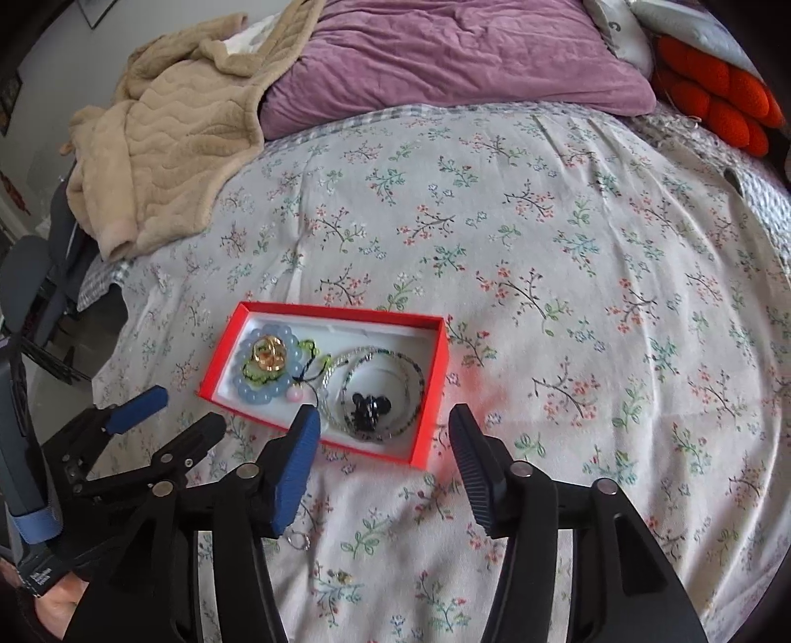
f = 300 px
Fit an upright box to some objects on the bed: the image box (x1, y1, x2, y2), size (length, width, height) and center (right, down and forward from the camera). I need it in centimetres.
red box: [198, 302, 448, 469]; [18.8, 9.9, 5.1]; [-5.8, 4.0, 21.9] cm

